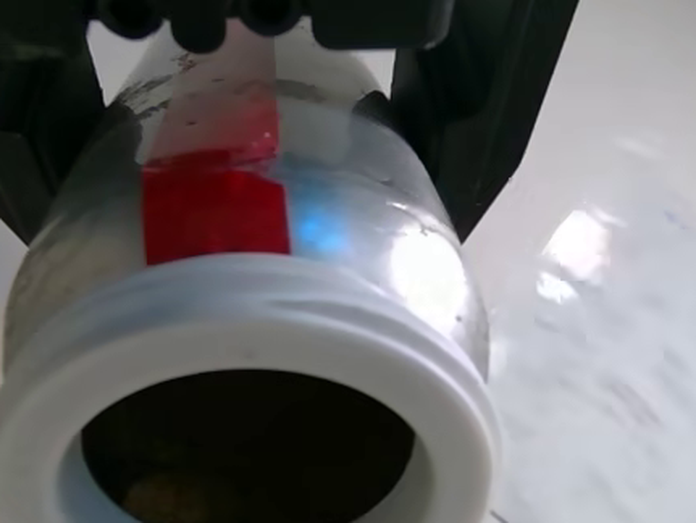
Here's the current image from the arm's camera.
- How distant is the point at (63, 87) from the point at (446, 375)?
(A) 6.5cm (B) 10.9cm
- A
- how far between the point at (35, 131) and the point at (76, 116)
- 0.9cm
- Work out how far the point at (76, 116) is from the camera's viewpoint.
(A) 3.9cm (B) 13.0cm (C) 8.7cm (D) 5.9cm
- C
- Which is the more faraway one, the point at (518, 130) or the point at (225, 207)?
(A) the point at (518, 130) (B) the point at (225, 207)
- A
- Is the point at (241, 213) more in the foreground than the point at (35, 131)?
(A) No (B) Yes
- B
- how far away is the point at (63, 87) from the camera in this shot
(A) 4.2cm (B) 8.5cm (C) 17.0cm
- B
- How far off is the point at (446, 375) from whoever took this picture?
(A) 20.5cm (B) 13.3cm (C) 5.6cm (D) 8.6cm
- C
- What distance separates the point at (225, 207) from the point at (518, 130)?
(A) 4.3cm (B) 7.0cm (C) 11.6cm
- A
